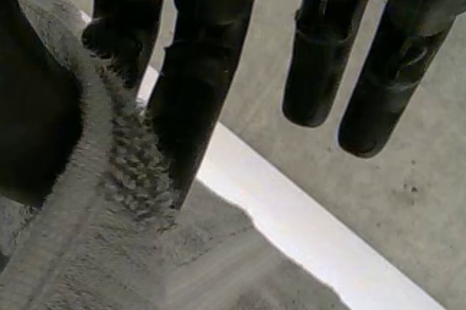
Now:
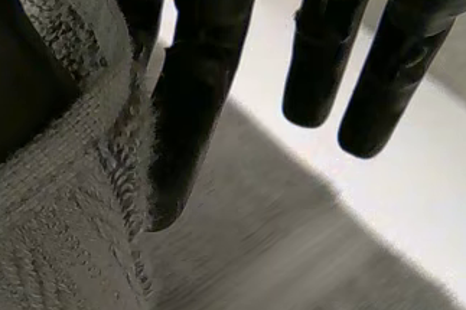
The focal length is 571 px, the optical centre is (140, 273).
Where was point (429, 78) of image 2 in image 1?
[350, 231]
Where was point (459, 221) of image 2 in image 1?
out of view
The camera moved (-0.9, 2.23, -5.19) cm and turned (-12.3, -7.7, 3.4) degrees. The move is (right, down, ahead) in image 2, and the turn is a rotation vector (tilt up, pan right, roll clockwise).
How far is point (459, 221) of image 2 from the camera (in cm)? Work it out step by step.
In image 1: out of view, so can't triangulate
Depth ≈ 50.9 cm
